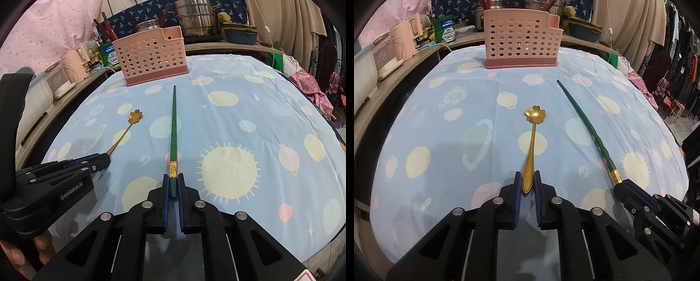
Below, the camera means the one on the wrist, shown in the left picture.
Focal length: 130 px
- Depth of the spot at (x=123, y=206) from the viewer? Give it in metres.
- about 0.122 metres
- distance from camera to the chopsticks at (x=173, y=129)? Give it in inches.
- about 6.8 inches
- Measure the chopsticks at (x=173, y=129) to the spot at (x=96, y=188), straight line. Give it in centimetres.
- about 12.6 centimetres
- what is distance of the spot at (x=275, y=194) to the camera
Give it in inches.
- about 3.8 inches
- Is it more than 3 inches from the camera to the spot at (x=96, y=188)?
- yes
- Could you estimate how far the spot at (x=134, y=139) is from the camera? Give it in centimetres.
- about 18.8 centimetres
